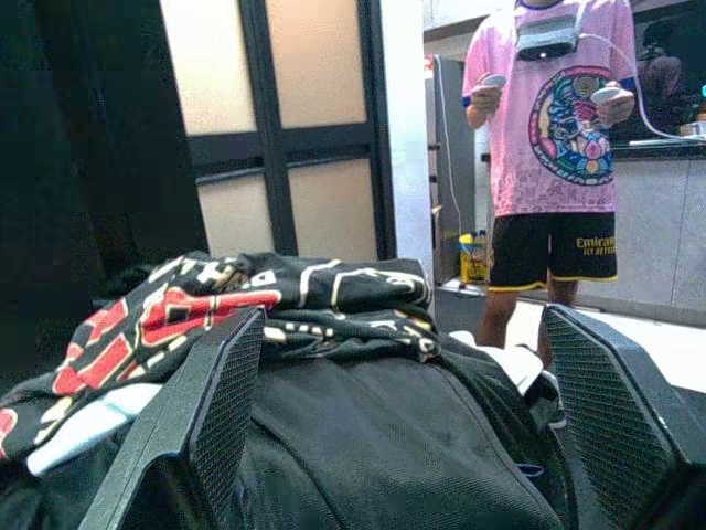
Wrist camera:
Input: camera distance: pixel <599, 411> less than pixel <266, 46>? Yes or no?
Output: Yes
Input: Is the separation between pixel <339, 448> and the camera under 10 centimeters? Yes or no?
Output: No
Input: How much more remote from the camera is pixel <585, 139> than pixel <287, 443>?
Output: 94.2 centimeters
Input: Distance of pixel <567, 322> from the lens?
Output: 9.9 centimeters
Input: camera to pixel <355, 48> distance pls
Output: 105.1 centimeters
